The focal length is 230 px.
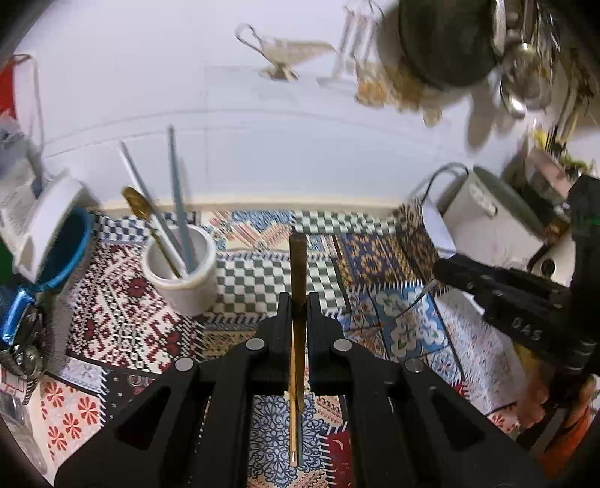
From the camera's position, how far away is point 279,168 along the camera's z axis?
1.223ft

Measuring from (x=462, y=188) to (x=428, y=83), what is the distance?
0.264 metres

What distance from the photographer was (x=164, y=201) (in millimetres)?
357

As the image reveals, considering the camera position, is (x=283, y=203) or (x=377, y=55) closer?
(x=377, y=55)

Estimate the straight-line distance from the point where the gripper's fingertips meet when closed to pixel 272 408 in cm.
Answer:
18.7

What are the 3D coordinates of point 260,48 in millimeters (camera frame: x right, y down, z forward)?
(-51, -252, 218)

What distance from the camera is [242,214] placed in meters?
0.397

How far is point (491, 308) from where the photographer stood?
0.095 meters

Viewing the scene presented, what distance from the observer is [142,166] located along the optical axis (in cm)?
30.0

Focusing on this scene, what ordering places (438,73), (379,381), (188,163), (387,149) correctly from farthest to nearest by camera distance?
(387,149), (188,163), (438,73), (379,381)

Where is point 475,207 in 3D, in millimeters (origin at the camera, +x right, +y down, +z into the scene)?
(346, -69, 353)

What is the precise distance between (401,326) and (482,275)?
0.225m

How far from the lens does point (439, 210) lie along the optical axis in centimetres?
52.8

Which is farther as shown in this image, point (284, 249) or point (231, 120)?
point (284, 249)

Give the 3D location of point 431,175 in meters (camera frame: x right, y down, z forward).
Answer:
(0.296, -0.149, 0.442)

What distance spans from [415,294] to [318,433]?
28.8 centimetres

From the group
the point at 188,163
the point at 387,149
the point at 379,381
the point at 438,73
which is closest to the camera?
the point at 379,381

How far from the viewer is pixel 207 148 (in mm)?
315

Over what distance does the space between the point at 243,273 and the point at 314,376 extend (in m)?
0.288

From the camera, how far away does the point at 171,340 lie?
9.74 inches

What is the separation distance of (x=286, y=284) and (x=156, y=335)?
20.6cm

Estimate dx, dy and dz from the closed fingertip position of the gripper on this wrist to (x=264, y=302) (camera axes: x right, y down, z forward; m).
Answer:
(-0.049, 0.051, 0.187)

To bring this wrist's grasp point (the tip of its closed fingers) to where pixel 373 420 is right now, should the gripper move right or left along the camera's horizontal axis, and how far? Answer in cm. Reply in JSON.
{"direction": "right", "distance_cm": 2.0}

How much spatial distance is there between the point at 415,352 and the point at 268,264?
0.274m

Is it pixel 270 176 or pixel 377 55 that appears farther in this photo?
pixel 270 176

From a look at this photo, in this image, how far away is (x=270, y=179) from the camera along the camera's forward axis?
38.4cm

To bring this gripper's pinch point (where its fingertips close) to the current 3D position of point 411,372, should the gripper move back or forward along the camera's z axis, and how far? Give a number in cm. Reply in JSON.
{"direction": "back", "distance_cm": 6.8}
